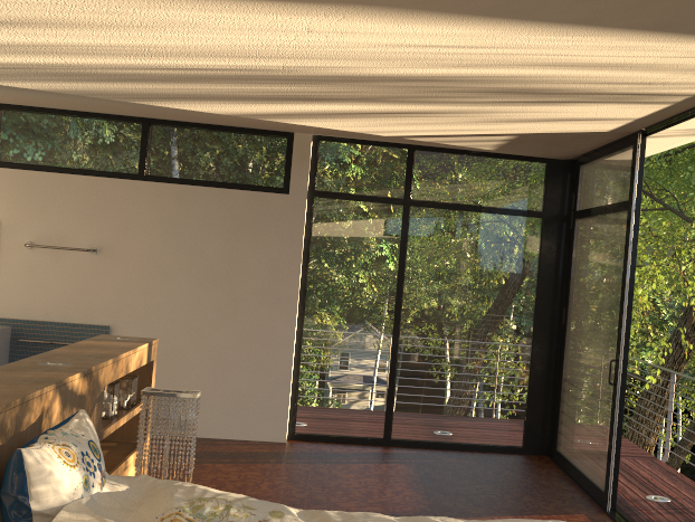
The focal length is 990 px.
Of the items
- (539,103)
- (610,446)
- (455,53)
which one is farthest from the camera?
(610,446)

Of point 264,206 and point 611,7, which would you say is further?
point 264,206

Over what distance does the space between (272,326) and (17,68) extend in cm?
484

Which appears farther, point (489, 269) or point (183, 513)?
point (489, 269)

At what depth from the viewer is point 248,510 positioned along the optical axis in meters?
3.30

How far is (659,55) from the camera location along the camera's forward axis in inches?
142

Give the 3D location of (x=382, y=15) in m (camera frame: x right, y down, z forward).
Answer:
(0.10, -0.70, 2.81)

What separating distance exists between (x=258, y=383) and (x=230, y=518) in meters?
4.87

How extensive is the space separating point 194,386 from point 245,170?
1757mm

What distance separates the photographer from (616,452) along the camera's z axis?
6321mm

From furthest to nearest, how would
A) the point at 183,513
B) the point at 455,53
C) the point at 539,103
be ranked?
1. the point at 539,103
2. the point at 455,53
3. the point at 183,513

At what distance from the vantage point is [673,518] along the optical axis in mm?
6175

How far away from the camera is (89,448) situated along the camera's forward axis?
3389 millimetres

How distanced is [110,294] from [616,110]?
4.48m

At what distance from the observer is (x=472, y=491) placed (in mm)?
6669

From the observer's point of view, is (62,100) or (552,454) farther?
(552,454)

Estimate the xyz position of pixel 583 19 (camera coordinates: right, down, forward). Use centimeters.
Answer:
(72, -74, 297)

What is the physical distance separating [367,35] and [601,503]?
4.34 metres

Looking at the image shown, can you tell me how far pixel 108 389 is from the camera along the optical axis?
4.91 m

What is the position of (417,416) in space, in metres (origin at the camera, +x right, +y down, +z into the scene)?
(0.57, 1.28, 8.14)

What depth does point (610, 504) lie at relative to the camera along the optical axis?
625 centimetres

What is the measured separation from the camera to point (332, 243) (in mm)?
8131

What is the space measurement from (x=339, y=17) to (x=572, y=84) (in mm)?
1707
